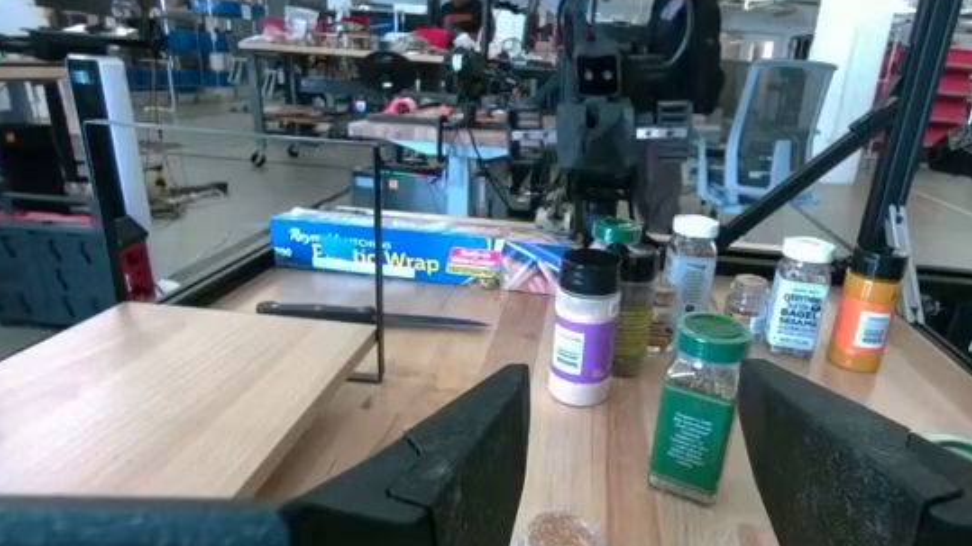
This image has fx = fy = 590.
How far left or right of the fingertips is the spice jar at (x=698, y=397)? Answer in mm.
Right: 57 mm

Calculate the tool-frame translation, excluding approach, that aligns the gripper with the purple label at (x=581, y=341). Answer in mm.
Left: 7 mm, down: 125 mm

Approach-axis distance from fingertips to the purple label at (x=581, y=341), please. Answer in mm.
282 mm

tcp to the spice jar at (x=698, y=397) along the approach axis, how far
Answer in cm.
18.6 cm

